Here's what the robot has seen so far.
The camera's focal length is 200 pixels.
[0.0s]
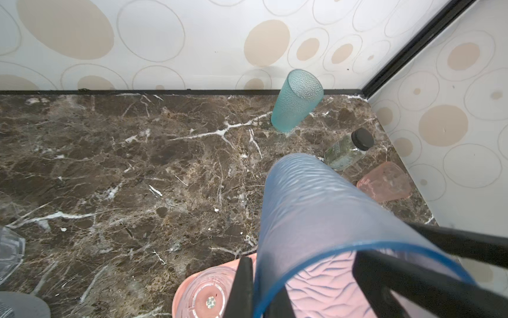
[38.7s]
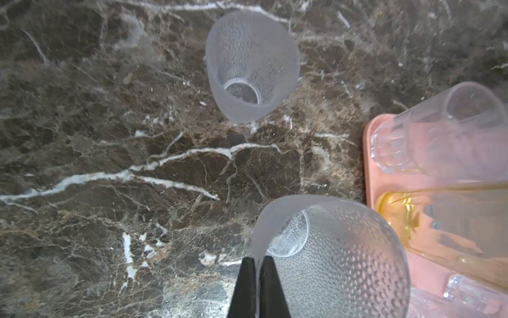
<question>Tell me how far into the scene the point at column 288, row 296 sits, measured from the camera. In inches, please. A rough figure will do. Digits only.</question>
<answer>5</answer>
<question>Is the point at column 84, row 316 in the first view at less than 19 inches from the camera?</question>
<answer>Yes.</answer>
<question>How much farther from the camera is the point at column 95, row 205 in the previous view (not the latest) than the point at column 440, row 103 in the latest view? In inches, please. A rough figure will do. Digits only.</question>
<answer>5</answer>
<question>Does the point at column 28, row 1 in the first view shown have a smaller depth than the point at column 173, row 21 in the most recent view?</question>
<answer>No.</answer>
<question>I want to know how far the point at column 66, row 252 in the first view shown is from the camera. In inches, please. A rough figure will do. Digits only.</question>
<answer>10</answer>
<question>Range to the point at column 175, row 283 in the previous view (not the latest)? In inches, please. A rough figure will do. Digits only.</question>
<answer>11</answer>
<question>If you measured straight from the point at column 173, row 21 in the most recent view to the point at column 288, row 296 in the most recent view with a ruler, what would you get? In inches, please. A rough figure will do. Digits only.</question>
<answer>11</answer>
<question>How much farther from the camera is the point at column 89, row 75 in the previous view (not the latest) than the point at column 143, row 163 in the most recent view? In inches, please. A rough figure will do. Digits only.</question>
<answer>7</answer>
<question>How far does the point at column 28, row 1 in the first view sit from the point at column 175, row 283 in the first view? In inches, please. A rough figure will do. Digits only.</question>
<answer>16</answer>
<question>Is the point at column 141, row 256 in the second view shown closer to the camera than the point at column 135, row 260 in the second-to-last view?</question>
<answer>Yes.</answer>
